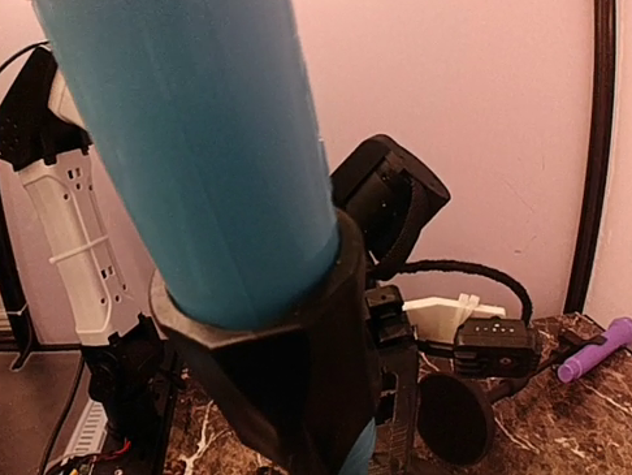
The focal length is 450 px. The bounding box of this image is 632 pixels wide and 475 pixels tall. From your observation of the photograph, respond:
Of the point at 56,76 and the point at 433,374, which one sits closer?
the point at 56,76

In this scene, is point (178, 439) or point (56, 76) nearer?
point (56, 76)

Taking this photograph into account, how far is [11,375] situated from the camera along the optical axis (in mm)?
572

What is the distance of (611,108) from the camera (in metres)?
0.64

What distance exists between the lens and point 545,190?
2.303 feet

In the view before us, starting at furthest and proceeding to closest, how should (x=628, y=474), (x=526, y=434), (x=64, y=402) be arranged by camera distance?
(x=64, y=402) > (x=526, y=434) > (x=628, y=474)

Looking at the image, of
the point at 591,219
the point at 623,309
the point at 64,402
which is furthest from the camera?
the point at 591,219

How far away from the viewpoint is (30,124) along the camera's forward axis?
34.1 centimetres

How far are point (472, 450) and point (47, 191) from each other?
0.50 meters

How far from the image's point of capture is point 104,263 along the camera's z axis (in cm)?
41.4

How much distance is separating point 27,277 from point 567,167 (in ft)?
3.08

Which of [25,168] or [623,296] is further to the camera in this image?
[623,296]

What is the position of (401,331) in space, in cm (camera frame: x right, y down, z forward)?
(4.5, 4.9, 22.9)

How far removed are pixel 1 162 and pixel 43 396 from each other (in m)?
0.35

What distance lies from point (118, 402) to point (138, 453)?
66 mm

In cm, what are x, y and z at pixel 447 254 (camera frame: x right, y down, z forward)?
(21.6, 2.7, 70.9)

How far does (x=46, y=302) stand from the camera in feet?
2.11

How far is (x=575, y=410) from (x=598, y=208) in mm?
394

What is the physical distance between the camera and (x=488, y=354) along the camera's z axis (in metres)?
0.24

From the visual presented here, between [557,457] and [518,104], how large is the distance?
0.53m

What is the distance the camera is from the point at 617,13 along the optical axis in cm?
58.2

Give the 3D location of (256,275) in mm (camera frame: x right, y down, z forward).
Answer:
(-9, 6, 65)

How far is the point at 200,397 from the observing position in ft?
1.82
